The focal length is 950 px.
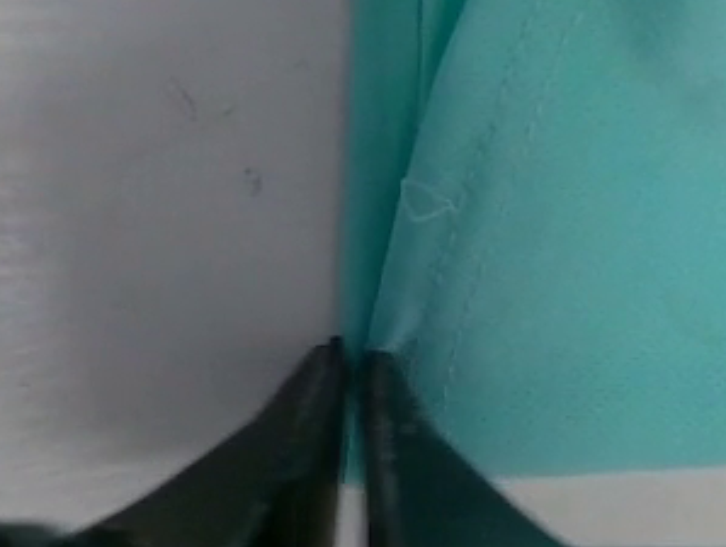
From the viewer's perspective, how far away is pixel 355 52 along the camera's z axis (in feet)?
0.428

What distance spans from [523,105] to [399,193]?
2.2 cm

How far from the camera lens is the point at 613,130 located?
5.59 inches

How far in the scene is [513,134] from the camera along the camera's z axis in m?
0.139

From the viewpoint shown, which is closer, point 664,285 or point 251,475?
point 251,475

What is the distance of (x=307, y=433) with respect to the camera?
10.6cm

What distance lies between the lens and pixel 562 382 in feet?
0.532

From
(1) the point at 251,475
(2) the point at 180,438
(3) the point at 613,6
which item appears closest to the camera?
(1) the point at 251,475

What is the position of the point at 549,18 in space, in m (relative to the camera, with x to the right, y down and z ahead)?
(0.026, -0.036, 0.132)

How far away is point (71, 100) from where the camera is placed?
4.96 inches

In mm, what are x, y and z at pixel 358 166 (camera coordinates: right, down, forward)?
(-1, -16, 138)

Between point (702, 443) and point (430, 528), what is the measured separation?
0.112m

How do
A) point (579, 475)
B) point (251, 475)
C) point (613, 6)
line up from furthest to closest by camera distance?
point (579, 475)
point (613, 6)
point (251, 475)

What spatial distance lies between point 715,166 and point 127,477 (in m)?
0.106

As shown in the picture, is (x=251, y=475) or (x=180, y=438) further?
(x=180, y=438)

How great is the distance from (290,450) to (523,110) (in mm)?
65

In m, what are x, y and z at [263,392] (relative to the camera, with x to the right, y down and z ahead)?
(-0.016, 0.019, 0.153)

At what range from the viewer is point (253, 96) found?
131 mm

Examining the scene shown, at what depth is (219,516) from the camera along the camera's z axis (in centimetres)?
8.3

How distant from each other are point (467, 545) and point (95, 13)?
8.3 cm

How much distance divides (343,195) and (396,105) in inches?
0.61

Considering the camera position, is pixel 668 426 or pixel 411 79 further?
pixel 668 426

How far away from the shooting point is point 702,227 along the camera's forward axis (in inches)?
6.02
